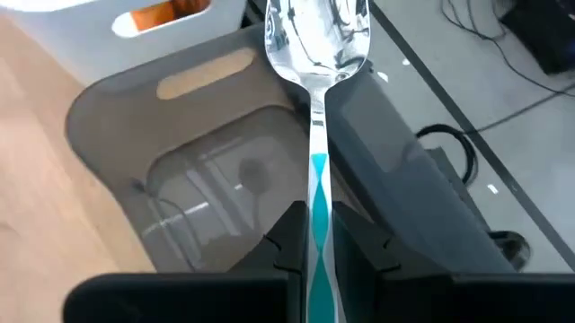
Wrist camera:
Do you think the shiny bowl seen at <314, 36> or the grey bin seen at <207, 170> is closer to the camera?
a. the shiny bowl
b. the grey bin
a
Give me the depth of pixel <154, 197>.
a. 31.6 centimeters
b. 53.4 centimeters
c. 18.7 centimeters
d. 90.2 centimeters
c
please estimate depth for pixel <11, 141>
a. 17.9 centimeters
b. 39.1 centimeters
a
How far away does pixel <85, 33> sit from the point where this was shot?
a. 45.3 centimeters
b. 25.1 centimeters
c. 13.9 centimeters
c
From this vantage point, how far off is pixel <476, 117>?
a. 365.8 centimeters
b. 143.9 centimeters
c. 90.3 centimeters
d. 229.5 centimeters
b
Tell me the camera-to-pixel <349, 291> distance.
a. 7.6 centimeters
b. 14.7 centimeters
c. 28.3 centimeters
a
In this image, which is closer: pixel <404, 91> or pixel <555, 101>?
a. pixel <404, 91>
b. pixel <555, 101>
a
